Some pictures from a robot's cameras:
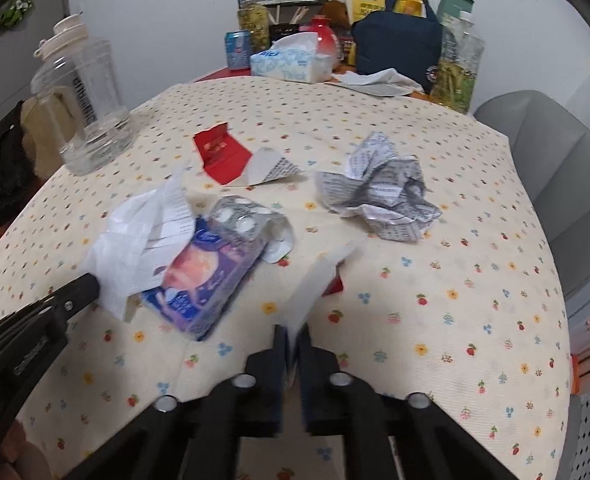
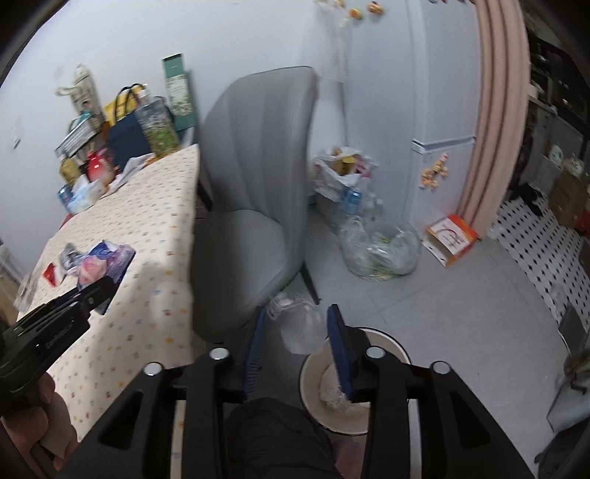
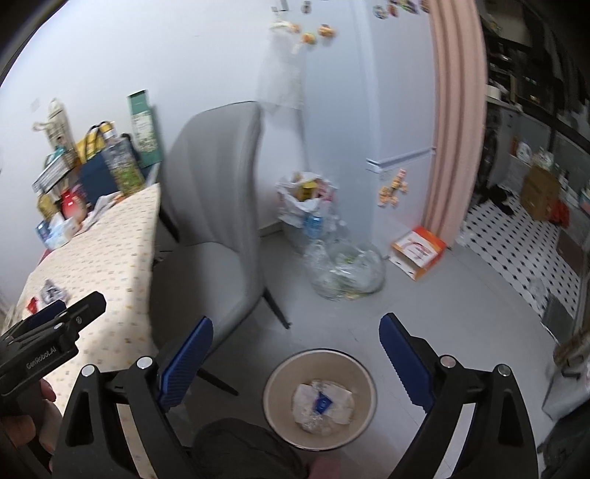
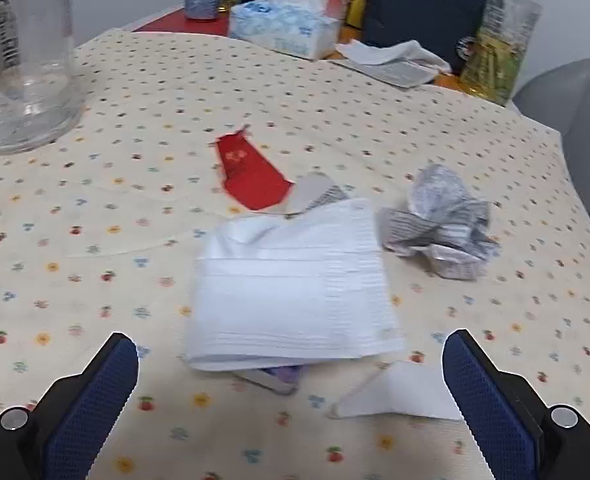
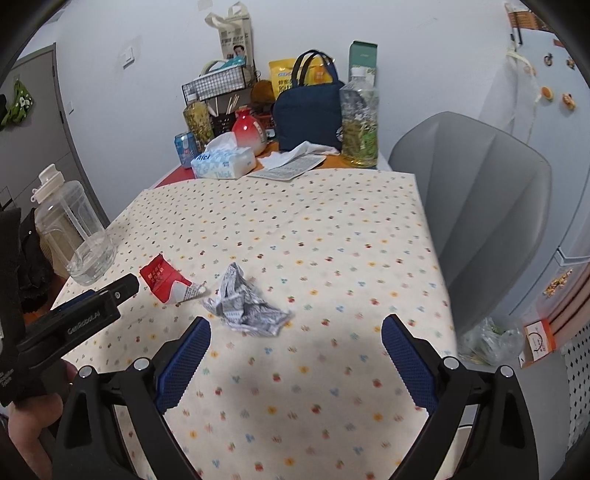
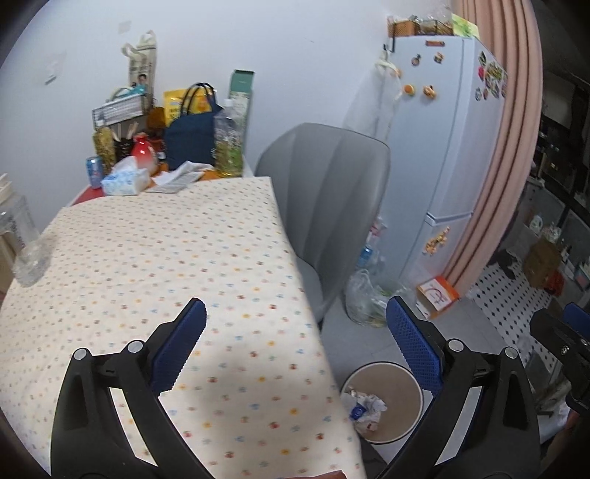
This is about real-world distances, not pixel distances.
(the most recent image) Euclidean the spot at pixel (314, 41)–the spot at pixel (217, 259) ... 1.056m
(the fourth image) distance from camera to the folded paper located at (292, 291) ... 0.175m
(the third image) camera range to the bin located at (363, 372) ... 0.406m
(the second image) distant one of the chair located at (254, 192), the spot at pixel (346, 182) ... The spot at pixel (346, 182)
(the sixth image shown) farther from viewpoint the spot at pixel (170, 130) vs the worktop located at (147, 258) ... The spot at pixel (170, 130)
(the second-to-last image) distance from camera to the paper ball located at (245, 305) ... 0.187m
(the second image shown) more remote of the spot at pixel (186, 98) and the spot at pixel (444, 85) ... The spot at pixel (186, 98)
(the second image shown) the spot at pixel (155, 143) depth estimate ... 0.506m
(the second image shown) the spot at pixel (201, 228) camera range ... 0.760m
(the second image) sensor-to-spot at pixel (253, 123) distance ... 0.577m
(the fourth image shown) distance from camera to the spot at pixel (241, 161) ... 0.287m
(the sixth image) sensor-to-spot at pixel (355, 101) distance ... 0.993m
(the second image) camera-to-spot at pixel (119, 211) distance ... 0.382m
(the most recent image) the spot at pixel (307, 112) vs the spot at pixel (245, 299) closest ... The spot at pixel (245, 299)
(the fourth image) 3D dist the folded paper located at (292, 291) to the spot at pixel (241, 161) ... 0.143m
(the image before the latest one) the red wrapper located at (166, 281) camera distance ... 0.267m
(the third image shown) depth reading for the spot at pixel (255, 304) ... 0.626m
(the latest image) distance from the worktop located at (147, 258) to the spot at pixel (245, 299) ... 0.196m
